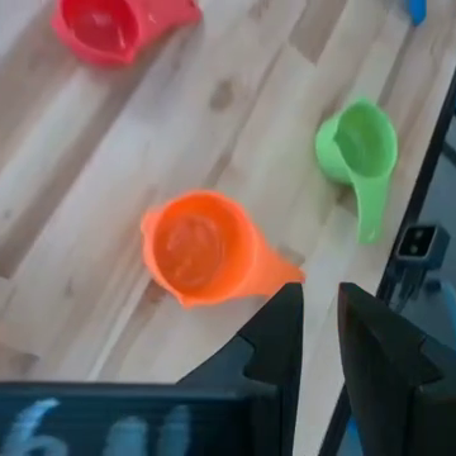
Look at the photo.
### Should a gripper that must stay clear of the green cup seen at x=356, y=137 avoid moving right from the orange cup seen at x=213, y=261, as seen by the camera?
Yes

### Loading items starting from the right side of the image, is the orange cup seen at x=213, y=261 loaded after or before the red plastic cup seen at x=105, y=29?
Before

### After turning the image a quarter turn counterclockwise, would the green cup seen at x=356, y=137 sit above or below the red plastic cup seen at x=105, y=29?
Above

